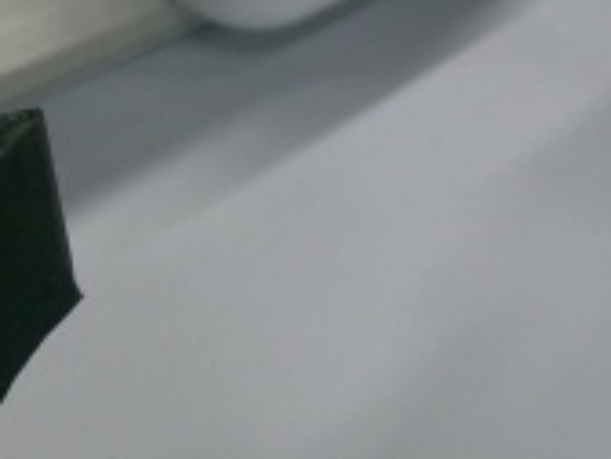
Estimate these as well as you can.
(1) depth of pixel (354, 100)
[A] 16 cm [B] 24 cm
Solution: B
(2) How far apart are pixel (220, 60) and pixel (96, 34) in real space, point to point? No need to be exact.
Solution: 4 cm
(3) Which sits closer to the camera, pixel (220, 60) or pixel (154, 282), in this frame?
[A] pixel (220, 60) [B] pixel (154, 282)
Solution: B
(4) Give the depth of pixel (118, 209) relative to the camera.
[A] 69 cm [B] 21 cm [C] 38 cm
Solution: B
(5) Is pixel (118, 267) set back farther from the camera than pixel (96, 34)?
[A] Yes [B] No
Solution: B
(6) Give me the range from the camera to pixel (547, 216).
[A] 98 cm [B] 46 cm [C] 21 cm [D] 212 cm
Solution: C
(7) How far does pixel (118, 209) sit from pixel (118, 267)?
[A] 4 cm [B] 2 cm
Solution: B
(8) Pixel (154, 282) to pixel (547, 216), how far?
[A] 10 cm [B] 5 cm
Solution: A
